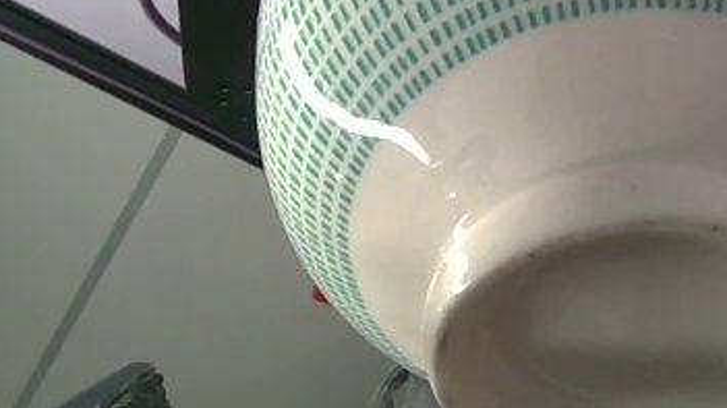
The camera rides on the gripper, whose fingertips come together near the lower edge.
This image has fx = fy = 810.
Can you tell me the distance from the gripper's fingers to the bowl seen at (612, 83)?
4.1 centimetres.
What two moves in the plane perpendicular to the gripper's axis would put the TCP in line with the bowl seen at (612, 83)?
1.4 centimetres to the right, 3.8 centimetres up.
